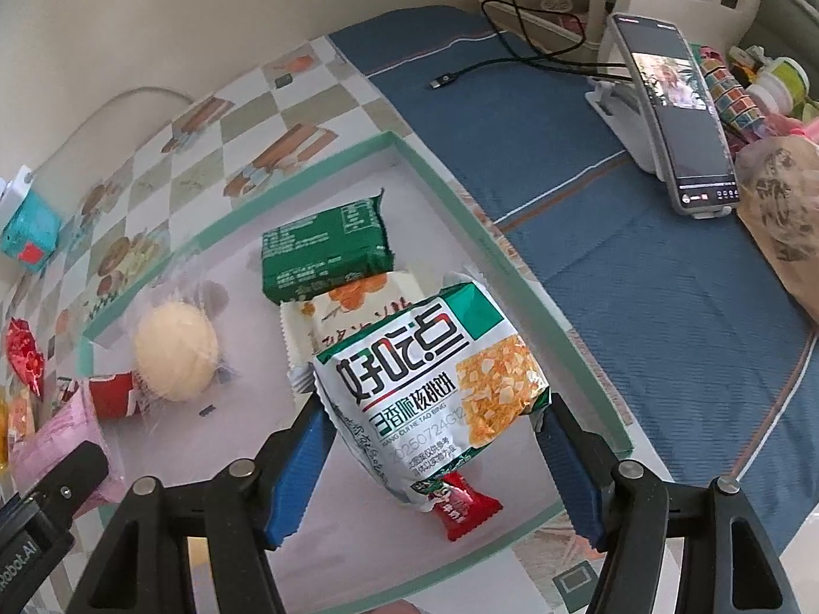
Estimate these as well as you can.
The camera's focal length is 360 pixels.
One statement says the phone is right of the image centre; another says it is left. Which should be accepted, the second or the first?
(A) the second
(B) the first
B
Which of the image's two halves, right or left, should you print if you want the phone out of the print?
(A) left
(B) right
A
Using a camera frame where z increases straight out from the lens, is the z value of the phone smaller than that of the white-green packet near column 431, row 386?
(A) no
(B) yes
A
